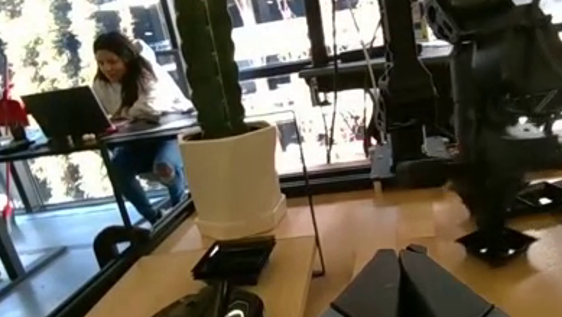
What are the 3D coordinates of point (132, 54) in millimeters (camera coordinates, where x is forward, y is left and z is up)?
(2664, 770, 546)

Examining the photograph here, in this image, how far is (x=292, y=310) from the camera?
1.229ft

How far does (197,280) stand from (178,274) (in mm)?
54

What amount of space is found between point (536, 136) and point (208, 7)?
409 millimetres

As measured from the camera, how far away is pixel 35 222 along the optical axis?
12.401 ft

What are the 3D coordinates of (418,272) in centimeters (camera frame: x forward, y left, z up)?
(8.5, -2.6, -2.2)

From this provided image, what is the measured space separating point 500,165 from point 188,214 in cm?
51.3

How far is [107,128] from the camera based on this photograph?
2.314 m

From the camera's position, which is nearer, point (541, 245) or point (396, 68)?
point (541, 245)

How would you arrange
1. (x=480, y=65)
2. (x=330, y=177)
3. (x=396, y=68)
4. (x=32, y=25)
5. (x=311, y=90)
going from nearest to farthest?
(x=480, y=65), (x=396, y=68), (x=330, y=177), (x=311, y=90), (x=32, y=25)

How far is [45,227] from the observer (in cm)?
363.2

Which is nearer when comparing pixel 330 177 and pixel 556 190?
pixel 556 190

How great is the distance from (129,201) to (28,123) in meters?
0.684

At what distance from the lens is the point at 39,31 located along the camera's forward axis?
11.855 ft

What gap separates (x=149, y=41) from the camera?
3.476 meters

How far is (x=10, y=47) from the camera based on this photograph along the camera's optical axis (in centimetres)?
367.5

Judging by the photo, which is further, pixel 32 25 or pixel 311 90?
pixel 32 25

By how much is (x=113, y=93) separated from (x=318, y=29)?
164.1 cm

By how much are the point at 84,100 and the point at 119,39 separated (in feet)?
1.673

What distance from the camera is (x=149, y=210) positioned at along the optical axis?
2.800 meters

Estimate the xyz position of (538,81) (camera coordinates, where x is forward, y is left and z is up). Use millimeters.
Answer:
(384, -224, 68)

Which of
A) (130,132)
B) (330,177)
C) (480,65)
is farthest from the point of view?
(130,132)

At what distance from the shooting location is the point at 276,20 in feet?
10.804
